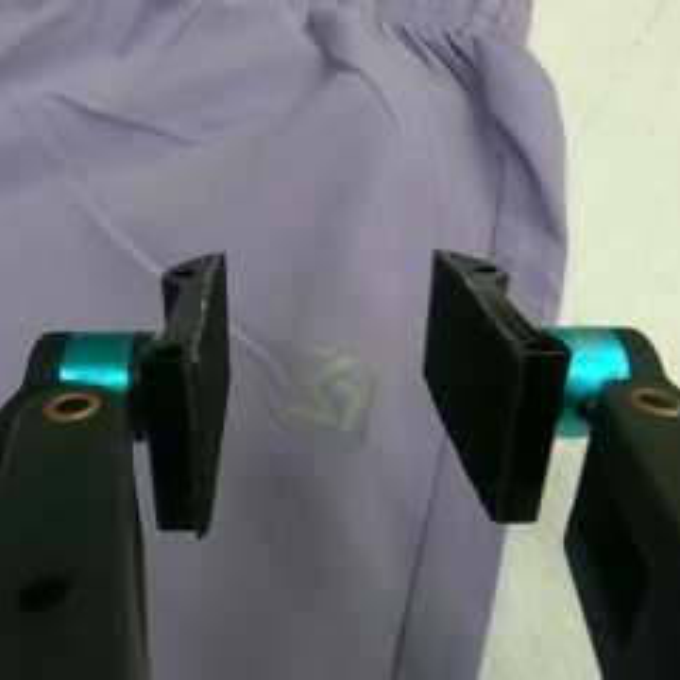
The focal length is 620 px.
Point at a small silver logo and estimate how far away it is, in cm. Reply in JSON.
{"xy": [335, 409], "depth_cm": 15.0}
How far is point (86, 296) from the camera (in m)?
0.17
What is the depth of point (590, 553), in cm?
7.6
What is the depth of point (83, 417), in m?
0.07
